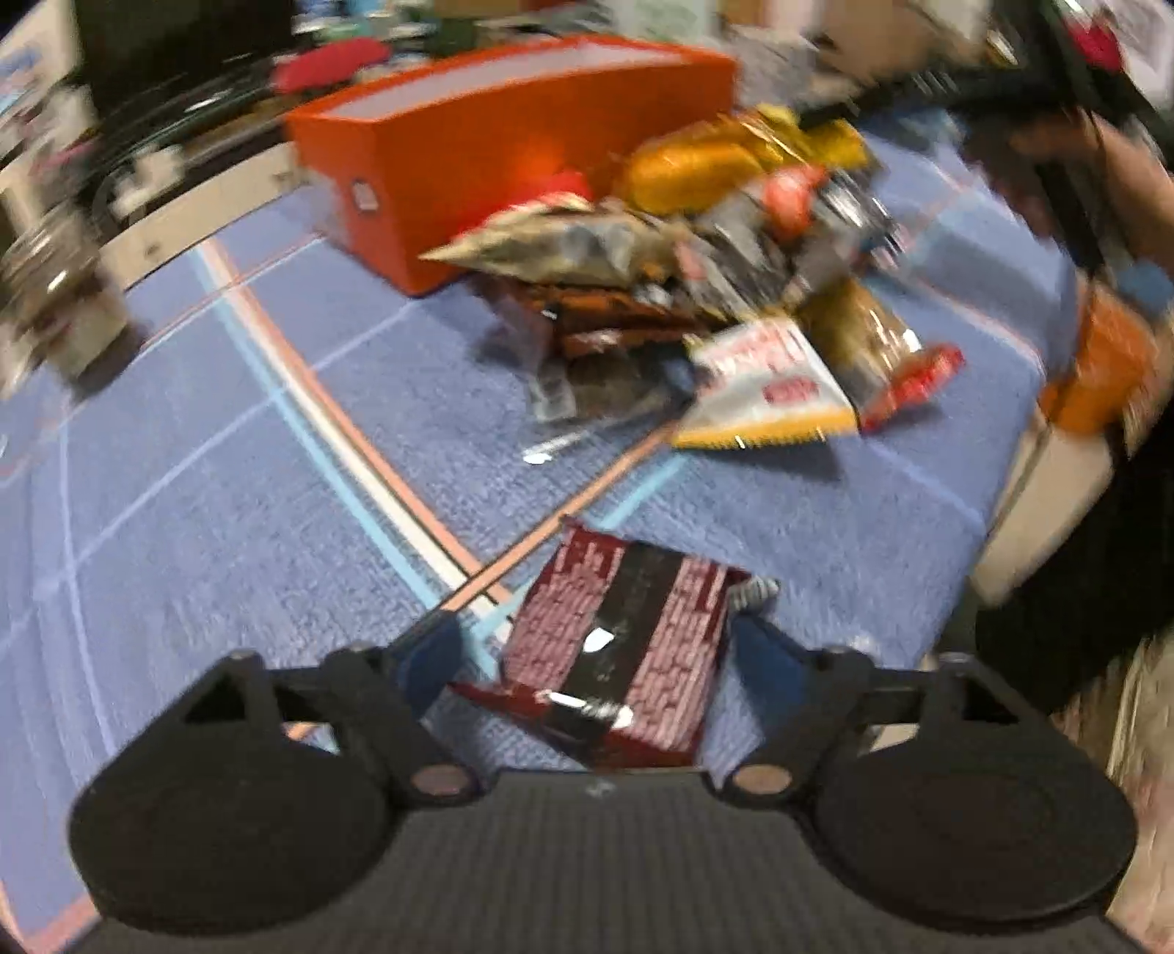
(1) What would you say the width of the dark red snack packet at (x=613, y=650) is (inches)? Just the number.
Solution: 2.1
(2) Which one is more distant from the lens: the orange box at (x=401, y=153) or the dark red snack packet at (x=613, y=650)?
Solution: orange box
